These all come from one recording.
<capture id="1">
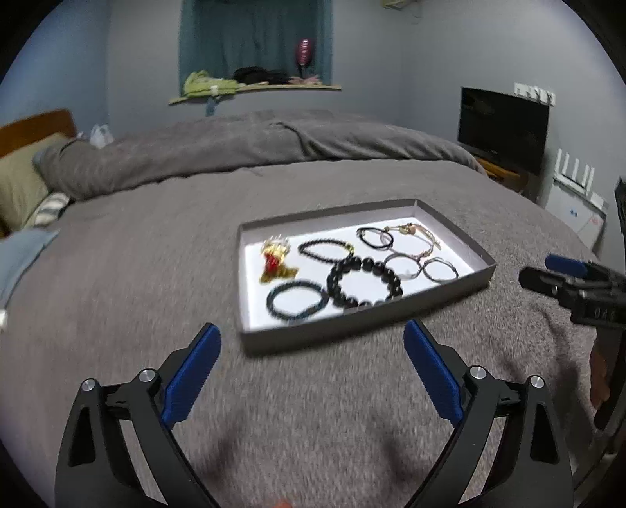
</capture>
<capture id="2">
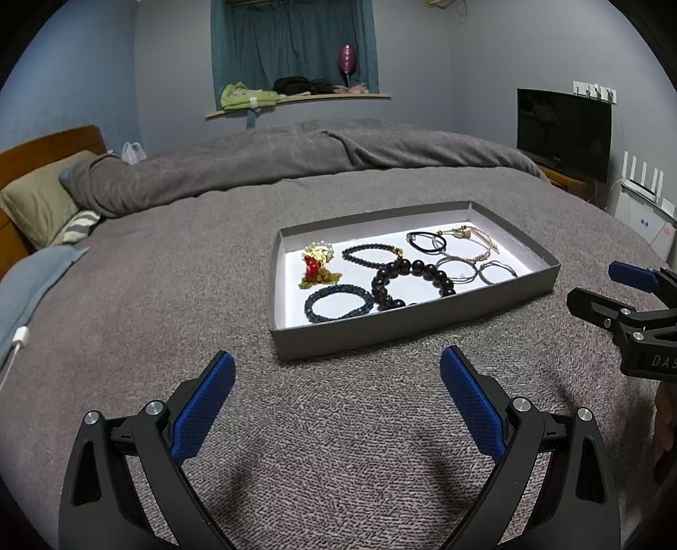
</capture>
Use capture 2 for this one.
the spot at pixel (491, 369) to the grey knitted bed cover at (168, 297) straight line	35 cm
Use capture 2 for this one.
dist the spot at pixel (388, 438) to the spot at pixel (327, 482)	5 cm
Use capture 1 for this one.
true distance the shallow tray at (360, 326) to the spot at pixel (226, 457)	16 cm
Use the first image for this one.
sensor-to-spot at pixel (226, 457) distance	12 cm
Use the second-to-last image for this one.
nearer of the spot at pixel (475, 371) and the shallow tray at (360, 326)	The spot at pixel (475, 371)
